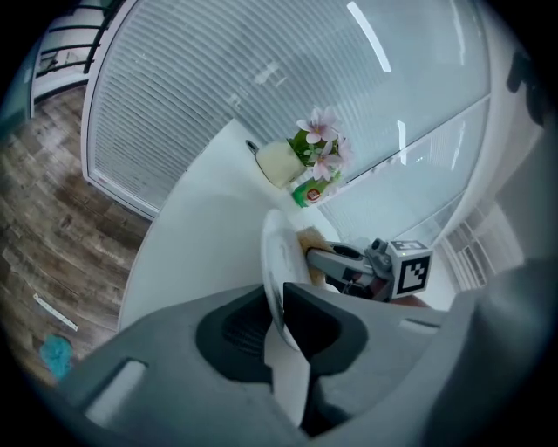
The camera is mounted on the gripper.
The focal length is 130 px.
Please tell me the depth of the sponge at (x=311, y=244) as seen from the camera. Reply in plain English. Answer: The z-distance from the camera to the sponge at (x=311, y=244) is 20.3 centimetres.
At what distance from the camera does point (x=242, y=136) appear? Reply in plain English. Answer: Along the camera's viewing axis, point (x=242, y=136) is 28.2 centimetres out.
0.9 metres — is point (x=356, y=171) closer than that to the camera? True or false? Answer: true
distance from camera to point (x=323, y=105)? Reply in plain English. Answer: The distance from the camera to point (x=323, y=105) is 33.4 centimetres.
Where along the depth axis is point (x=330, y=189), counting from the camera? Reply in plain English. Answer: The z-distance from the camera to point (x=330, y=189) is 27.0 centimetres.
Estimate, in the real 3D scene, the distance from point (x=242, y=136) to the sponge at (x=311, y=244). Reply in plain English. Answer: The Euclidean distance from point (x=242, y=136) to the sponge at (x=311, y=244) measures 29.1 centimetres.
